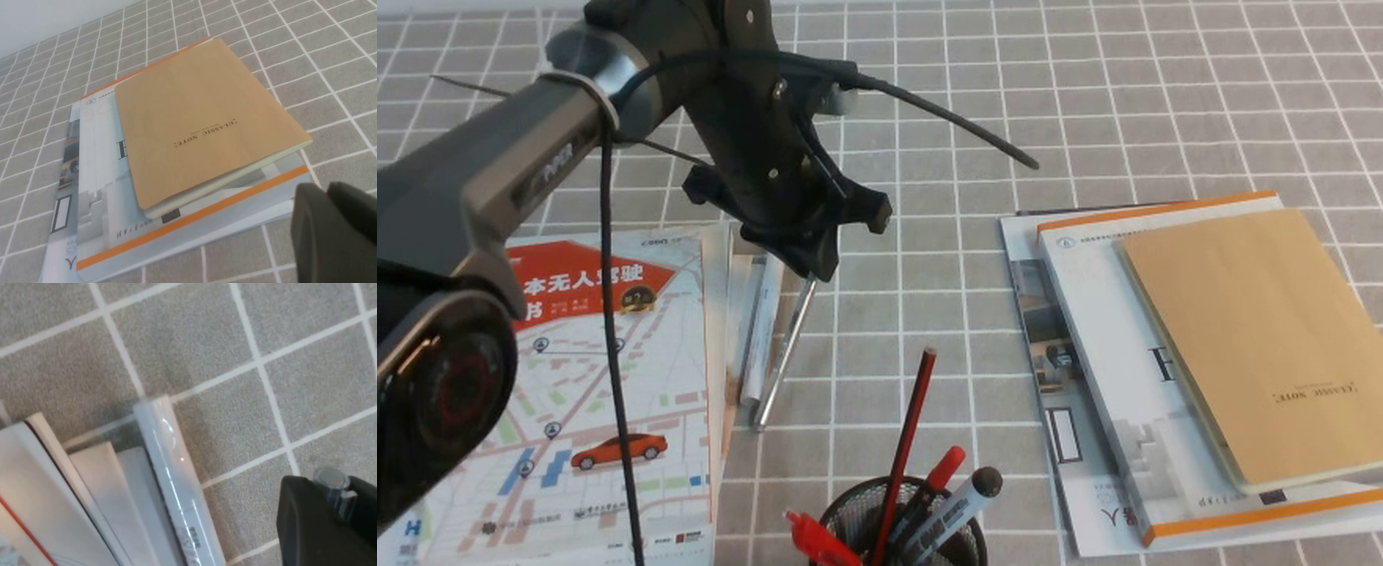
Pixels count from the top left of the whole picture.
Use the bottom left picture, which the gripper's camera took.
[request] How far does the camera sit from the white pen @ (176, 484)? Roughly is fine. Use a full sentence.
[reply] The estimated depth of the white pen @ (176, 484) from the camera is 140 millimeters.
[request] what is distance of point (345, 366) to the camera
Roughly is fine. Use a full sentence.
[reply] In this image, the depth of point (345, 366) is roughly 148 millimeters.
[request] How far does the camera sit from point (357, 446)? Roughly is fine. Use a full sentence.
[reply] Point (357, 446) is at a depth of 156 millimeters.
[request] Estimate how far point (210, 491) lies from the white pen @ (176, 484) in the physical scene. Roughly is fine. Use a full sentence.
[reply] Taking depth into account, the white pen @ (176, 484) and point (210, 491) are 17 millimeters apart.
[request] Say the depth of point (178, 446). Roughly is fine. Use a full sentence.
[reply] From the viewpoint of this photo, point (178, 446) is 136 millimeters away.
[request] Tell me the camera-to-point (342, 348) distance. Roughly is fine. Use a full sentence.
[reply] Along the camera's viewing axis, point (342, 348) is 146 millimeters out.
